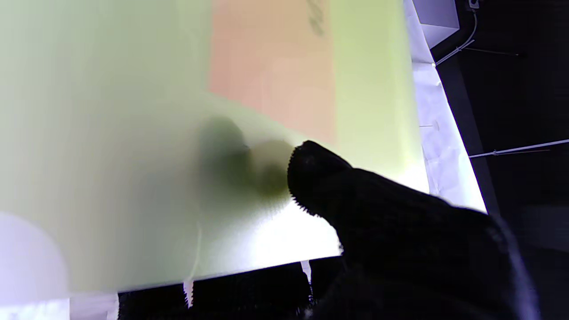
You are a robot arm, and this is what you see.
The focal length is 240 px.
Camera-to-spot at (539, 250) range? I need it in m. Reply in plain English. Relative to the camera, the spot at (539, 250) sits at a depth of 1.96 m.
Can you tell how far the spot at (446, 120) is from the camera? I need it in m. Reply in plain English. In this image, the depth of the spot at (446, 120) is roughly 0.82 m.
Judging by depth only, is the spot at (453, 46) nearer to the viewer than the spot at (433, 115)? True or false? False
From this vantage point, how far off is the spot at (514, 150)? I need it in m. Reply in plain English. In camera coordinates, the spot at (514, 150) has a depth of 2.04 m.
